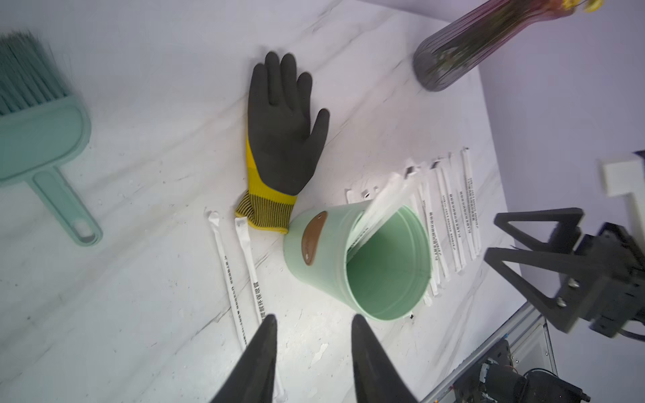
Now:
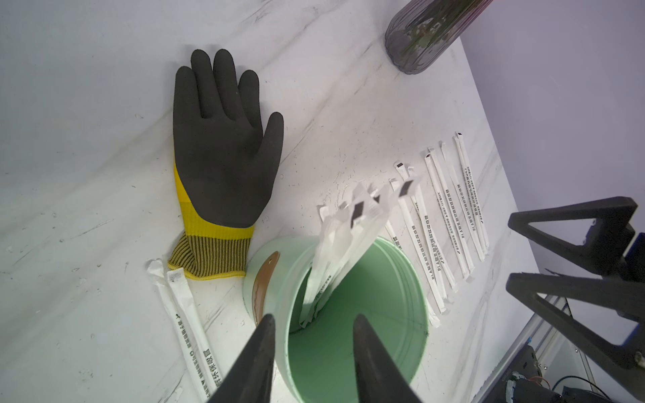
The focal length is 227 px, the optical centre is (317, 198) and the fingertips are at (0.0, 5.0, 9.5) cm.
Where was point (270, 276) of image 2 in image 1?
[323, 225]
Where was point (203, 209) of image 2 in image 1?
[264, 175]
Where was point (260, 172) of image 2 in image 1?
[307, 154]
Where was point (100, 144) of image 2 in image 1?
[195, 114]
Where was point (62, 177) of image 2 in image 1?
[167, 135]
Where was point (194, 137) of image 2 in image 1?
[262, 119]
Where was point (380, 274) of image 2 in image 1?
[397, 238]
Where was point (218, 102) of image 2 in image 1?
[282, 94]
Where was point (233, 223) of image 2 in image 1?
[284, 190]
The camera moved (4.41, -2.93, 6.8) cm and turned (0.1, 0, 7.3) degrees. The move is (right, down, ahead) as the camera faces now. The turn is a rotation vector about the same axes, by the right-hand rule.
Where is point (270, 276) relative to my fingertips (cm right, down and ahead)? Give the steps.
Match in image 1: (323, 225)
Lens distortion: small
Corrected for the turn = (323, 225) rotated by (-0.1, 0, -7.3) degrees = (326, 224)
Disparity in x = 326 − 270 = 56 px
Pixels from centre = 326 − 317 = 9 px
Depth = (focal length × move right − pixels from centre × move ahead) ÷ disparity = (227 × 4.41 − 9 × 6.8) ÷ 56 = (1001.07 − 61.2) ÷ 56 = 939.87 ÷ 56 = 16.8 cm
Right of the camera ≈ -3.5 cm
Down from the camera ≈ 5.4 cm
From the fingertips = (right, down, depth) − fingertips = (-3.5, 5.4, 16.8) − (0.0, 5.0, 9.5) = (-3.5, 0.4, 7.3) cm
Between the fingers? no
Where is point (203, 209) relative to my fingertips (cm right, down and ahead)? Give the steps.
Match in image 1: (264, 175)
Lens distortion: small
Corrected for the turn = (264, 175) rotated by (-0.1, 0, -7.3) degrees = (262, 182)
Disparity in x = 262 − 203 = 59 px
Pixels from centre = 262 − 317 = -55 px
Depth = (focal length × move right − pixels from centre × move ahead) ÷ disparity = (227 × 4.41 − (-55) × 6.8) ÷ 59 = (1001.07 − (-374)) ÷ 59 = 1375.07 ÷ 59 = 23.3 cm
Right of the camera = (x − centre x) × depth ÷ focal length = (203 − 317) × 23.3 ÷ 227 = -11.7 cm
Down from the camera = (y − centre y) × depth ÷ focal length = (209 − 198) × 23.3 ÷ 227 = 1.1 cm
From the fingertips = (right, down, depth) − fingertips = (-11.7, 1.1, 23.3) − (0.0, 5.0, 9.5) = (-11.7, -3.9, 13.8) cm
Between the fingers? no
